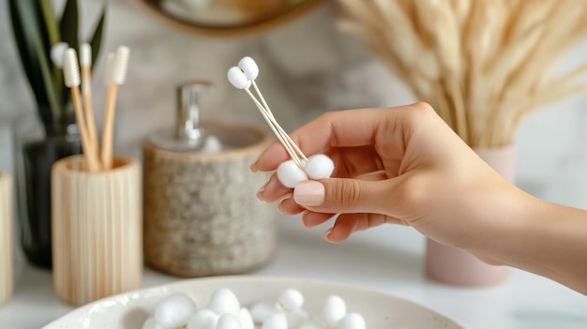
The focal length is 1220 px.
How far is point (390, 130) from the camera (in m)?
0.804
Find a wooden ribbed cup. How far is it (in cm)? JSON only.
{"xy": [97, 229], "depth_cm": 90.3}
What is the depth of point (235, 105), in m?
1.093
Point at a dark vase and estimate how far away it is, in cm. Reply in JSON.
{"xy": [41, 184], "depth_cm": 97.3}
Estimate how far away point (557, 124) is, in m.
1.047
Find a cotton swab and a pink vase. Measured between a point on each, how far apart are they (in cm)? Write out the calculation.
Cotton swab: pixel (294, 152), depth ≈ 80.7 cm
Pink vase: pixel (459, 258), depth ≈ 95.8 cm
Offset in the image plane ≈ 15.4 cm
Depth offset = 95.8 - 80.7 = 15.1 cm
Straight-line distance = √(offset in the image plane² + depth offset²) = √(15.4² + 15.1²) = 21.6 cm
